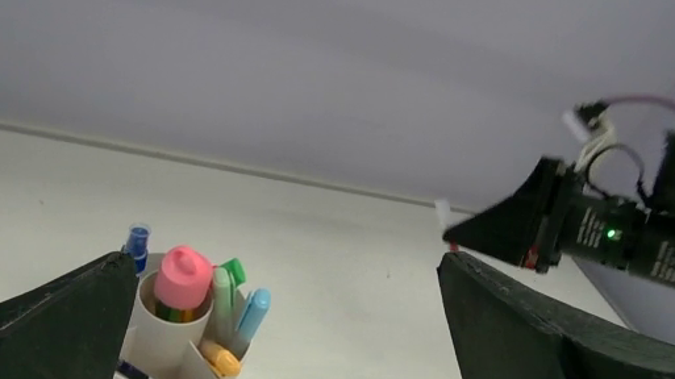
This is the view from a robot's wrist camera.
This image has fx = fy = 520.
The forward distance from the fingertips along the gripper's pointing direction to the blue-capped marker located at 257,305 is 12 centimetres.
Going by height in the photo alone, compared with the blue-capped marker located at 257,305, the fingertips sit higher.
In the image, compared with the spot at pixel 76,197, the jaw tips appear lower.
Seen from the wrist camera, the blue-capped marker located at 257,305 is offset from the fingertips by 3 centimetres left.
